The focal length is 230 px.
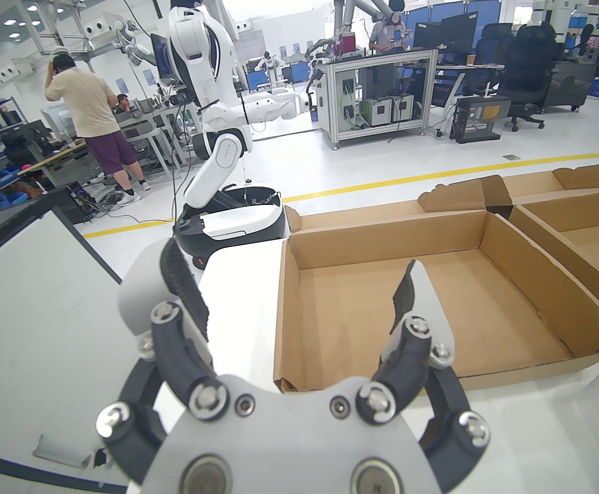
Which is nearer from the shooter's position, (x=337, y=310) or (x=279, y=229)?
(x=337, y=310)

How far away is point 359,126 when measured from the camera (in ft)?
9.229

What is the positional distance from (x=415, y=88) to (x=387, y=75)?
408 millimetres

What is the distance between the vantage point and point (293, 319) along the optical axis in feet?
0.913

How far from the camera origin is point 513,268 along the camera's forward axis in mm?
290

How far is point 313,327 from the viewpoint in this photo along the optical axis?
0.301m

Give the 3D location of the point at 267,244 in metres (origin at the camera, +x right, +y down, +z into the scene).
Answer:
(-0.051, -0.011, 0.480)

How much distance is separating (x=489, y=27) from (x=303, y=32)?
3.096 meters

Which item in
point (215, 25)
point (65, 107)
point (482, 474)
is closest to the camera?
point (482, 474)

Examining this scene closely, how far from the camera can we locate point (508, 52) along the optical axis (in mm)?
2206

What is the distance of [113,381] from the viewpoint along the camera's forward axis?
1.396ft

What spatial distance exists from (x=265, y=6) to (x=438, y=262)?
5.729m

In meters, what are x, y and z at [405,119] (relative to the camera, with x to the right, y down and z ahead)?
(1.468, -1.680, 2.802)

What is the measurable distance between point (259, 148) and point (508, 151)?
9.854 ft

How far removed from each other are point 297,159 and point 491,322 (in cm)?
278.6

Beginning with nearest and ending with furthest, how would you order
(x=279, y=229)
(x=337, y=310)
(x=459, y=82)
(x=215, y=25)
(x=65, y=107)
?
1. (x=337, y=310)
2. (x=215, y=25)
3. (x=279, y=229)
4. (x=459, y=82)
5. (x=65, y=107)

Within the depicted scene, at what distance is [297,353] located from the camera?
254 millimetres

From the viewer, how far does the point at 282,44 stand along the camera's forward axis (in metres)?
4.126

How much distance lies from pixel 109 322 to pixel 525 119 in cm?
453.7

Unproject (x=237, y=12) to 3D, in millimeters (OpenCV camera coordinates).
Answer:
(-1015, -4430, 3859)

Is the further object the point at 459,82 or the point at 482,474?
the point at 459,82

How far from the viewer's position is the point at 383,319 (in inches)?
11.51

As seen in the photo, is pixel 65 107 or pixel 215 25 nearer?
pixel 215 25
